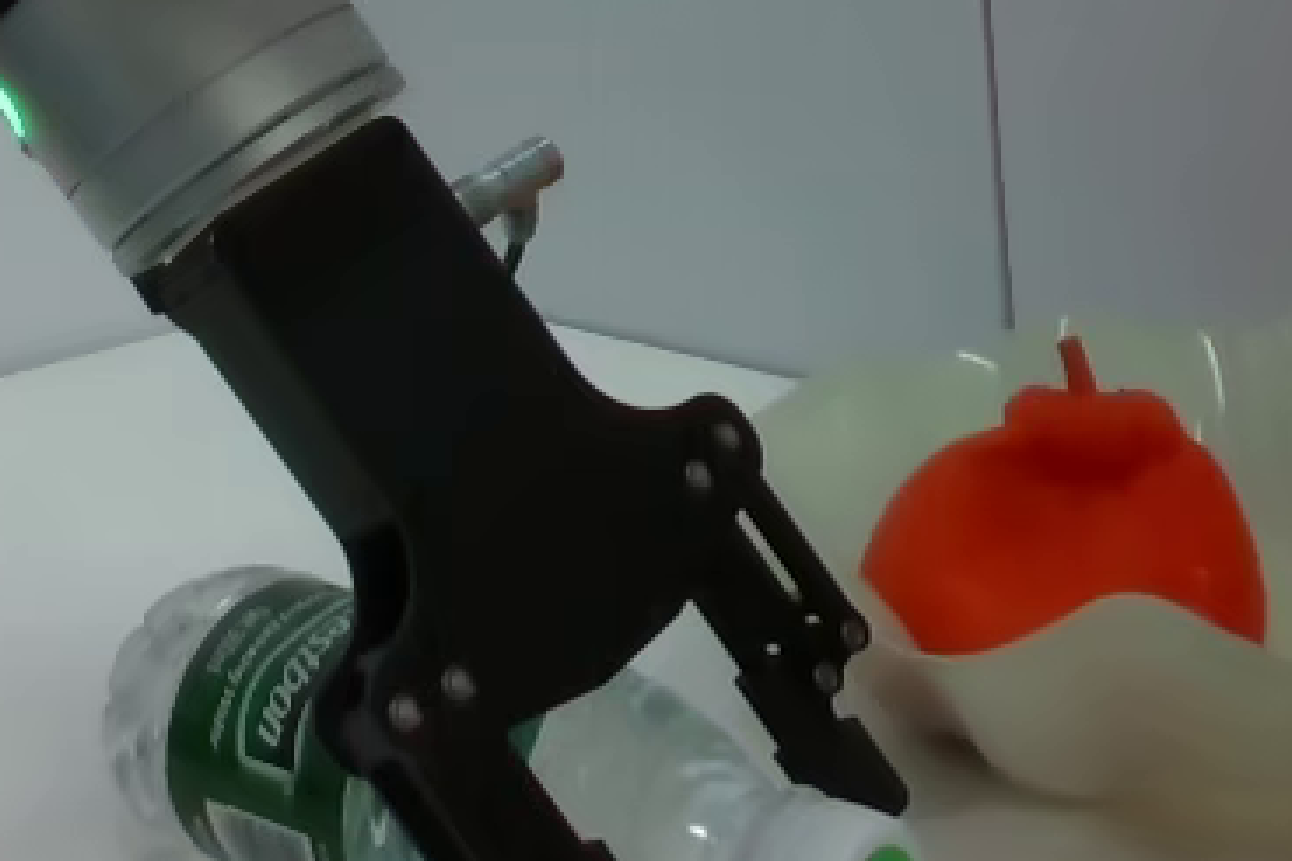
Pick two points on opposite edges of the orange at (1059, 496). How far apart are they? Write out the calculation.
True span ≈ 7.2 cm
Opposite edges: (887, 504), (1234, 488)
Span in the image = √((1234 - 887)² + (504 - 488)²) = 347 px
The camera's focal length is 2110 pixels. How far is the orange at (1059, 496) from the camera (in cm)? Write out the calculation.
Distance = focal length × true span / span in the image = 2110 × 7.2 / 347 = 43.8 cm
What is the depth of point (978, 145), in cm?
65.0
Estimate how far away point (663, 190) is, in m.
0.788
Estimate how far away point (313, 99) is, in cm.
30.6
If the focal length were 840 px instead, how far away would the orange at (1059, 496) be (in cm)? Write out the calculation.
Distance = focal length × true span / span in the image = 840 × 7.2 / 347 = 17.4 cm
